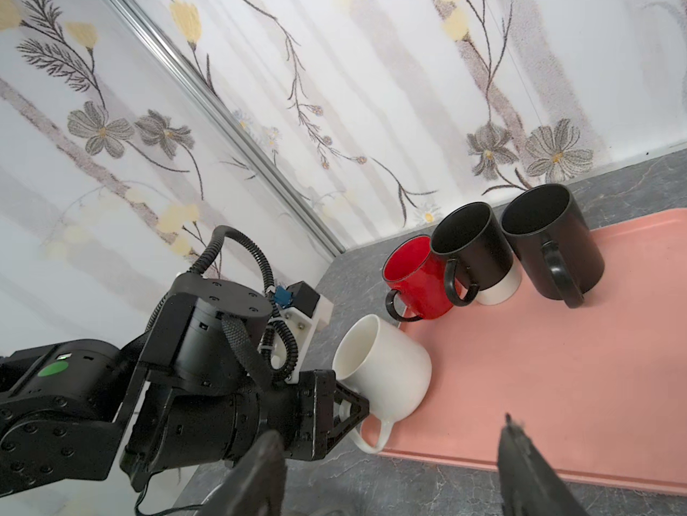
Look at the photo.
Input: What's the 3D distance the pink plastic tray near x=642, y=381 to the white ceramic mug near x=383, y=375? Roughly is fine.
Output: ~23cm.
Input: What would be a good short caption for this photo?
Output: Robot arm gripping a mug beside a pink tray
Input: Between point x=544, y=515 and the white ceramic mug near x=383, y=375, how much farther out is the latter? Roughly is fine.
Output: ~33cm.
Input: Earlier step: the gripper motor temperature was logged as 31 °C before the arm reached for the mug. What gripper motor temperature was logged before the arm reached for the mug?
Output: 31 °C
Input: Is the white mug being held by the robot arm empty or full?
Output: Empty
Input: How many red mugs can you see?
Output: One
